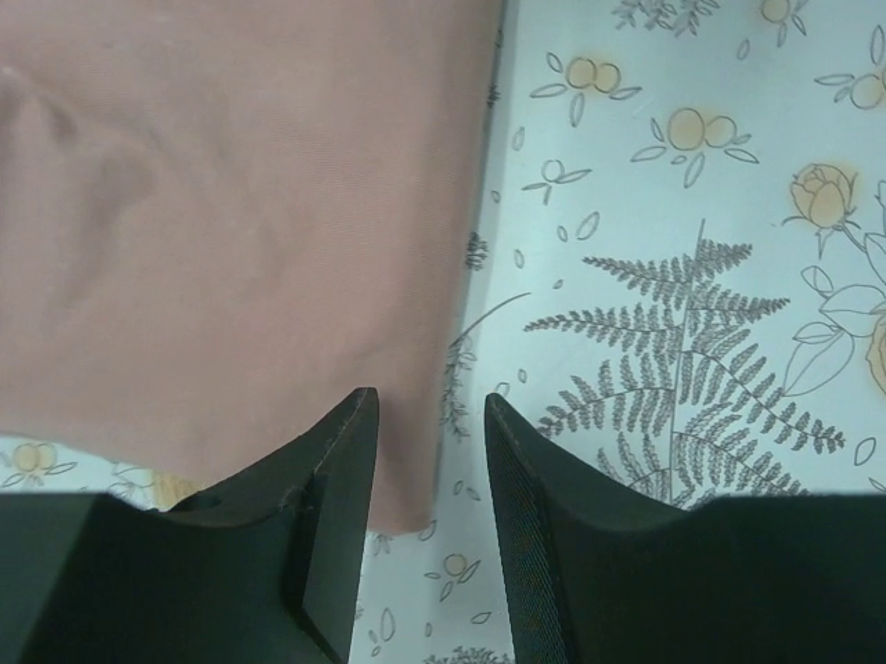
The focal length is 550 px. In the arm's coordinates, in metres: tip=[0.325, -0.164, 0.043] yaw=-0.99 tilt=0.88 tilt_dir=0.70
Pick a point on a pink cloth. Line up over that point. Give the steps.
Pink cloth: pixel (238, 180)
Where the gripper would land: (438, 393)
Offset right in the picture ≈ -0.064 m
Offset up in the picture ≈ 0.067 m
Picture right, in the arm's axes = (cos(yaw), sin(yaw)) = (cos(-0.99), sin(-0.99)) = (0.549, -0.836)
Picture up, in the arm's axes = (-sin(yaw), cos(yaw)) = (0.836, 0.549)
Move = offset right × picture right + offset up × picture up = -0.064 × (0.549, -0.836) + 0.067 × (0.836, 0.549) = (0.021, 0.090) m
Goal = tip + move = (0.325, -0.164) + (0.021, 0.090) = (0.346, -0.074) m
Distance to move = √(0.021² + 0.090²) = 0.092 m
Lined up to begin with (within 0.02 m)? 0.092 ≥ 0.02, so no
